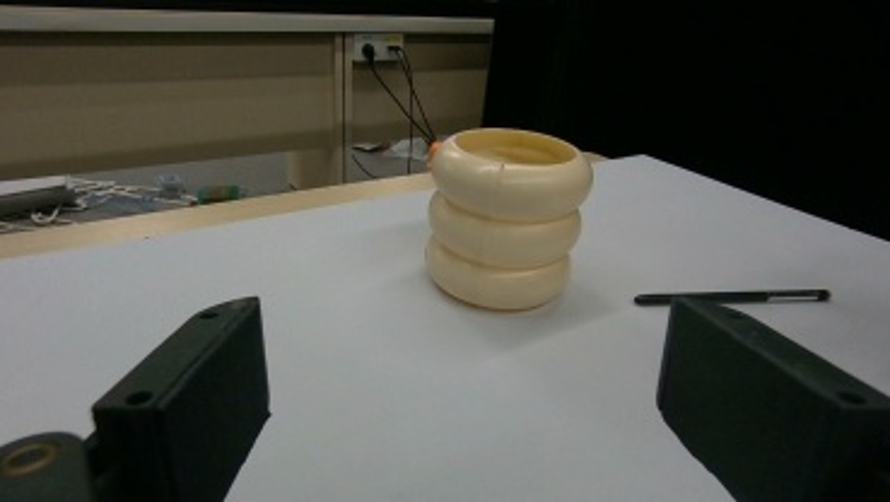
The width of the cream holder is 9.6cm.
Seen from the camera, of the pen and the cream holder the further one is the pen.
